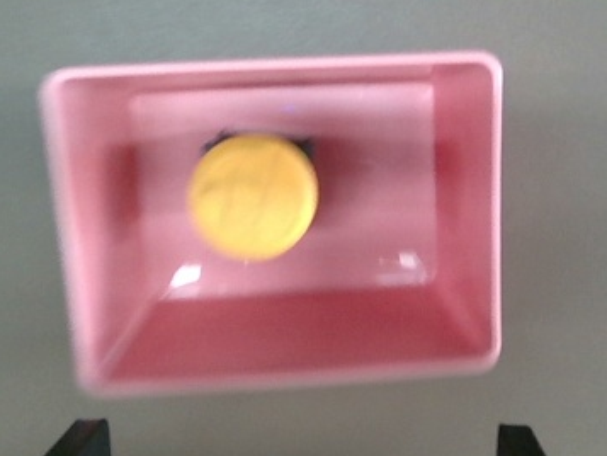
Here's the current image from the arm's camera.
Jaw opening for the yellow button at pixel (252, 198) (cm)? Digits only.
4.0
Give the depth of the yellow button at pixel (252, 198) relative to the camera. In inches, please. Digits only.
8.1
